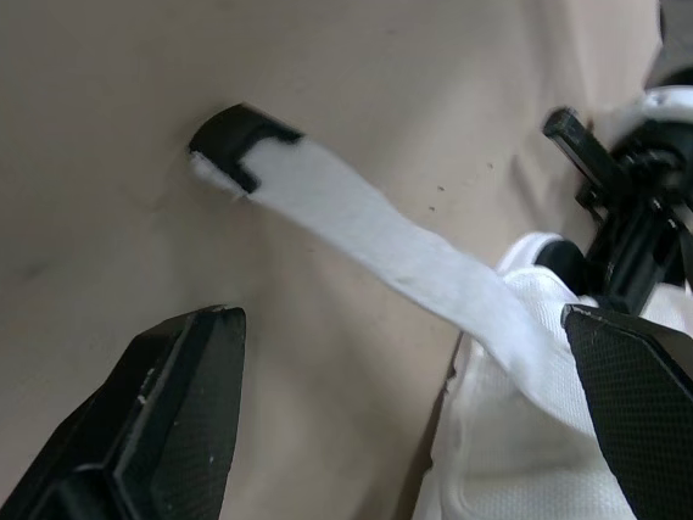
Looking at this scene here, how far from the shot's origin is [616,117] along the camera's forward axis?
0.215 metres

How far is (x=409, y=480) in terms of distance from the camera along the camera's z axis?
0.497ft

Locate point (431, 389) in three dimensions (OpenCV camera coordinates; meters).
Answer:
(0.029, 0.045, 0.163)

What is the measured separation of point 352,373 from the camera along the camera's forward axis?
0.135 m

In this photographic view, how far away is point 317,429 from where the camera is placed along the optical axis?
0.409 ft

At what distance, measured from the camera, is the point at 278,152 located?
9.8cm

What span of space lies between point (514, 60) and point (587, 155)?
58 millimetres

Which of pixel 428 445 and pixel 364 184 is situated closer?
pixel 364 184

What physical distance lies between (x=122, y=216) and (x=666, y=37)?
24.6 centimetres

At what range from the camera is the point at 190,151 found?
102 millimetres

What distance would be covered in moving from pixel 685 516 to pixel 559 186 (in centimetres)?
20.7

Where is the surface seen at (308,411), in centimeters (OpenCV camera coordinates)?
(-1.0, 3.9, 12.3)

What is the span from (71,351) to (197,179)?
4.2 cm

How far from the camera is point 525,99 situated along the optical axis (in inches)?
8.91

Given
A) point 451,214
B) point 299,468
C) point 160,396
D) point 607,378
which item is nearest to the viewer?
point 160,396

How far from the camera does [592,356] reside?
9.1 centimetres

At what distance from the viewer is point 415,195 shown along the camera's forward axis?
0.162m

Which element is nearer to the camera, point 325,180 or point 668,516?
point 668,516

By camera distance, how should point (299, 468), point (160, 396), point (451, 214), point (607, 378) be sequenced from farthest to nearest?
1. point (451, 214)
2. point (299, 468)
3. point (607, 378)
4. point (160, 396)

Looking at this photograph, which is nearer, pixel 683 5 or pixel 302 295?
pixel 302 295

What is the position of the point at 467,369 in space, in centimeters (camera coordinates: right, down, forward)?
(4.0, 3.7, 15.9)

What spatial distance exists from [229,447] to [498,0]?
21.7cm

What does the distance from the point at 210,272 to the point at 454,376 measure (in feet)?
0.320
